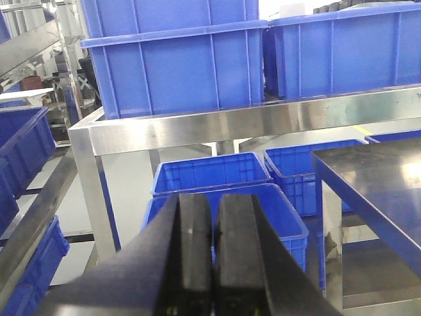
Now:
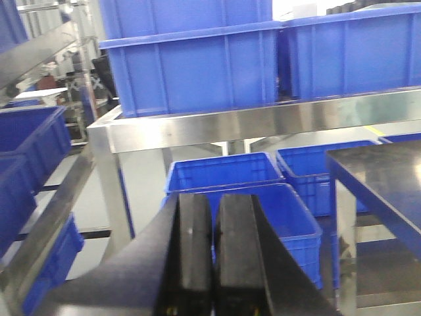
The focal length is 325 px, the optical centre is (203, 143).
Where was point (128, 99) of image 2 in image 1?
[111, 99]
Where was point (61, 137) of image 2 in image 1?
[45, 139]
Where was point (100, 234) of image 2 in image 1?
[86, 237]
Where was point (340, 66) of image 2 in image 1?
[326, 65]
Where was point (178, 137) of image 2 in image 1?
[162, 139]
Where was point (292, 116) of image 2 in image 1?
[279, 116]
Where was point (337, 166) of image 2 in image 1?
[323, 167]
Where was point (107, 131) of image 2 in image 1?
[89, 133]
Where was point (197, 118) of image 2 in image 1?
[181, 119]
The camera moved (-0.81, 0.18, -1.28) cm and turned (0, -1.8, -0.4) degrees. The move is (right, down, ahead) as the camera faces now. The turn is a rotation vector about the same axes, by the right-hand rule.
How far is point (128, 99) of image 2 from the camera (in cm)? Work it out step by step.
Same point in image 1: (111, 99)
Lens distortion: small
With the camera's turn undone = (111, 99) rotated by (0, 1.8, 0.4) degrees = (122, 99)
Shift in x = 122 - 128 = -6 px, too small to triangulate
Estimated depth ≈ 66.6 cm
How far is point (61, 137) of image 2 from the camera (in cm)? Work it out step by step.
Same point in image 1: (45, 139)
Lens distortion: small
With the camera's turn undone = (45, 139) rotated by (0, 1.8, 0.4) degrees = (57, 138)
Shift in x = 57 - 61 = -4 px, too small to triangulate
Estimated depth ≈ 121.8 cm
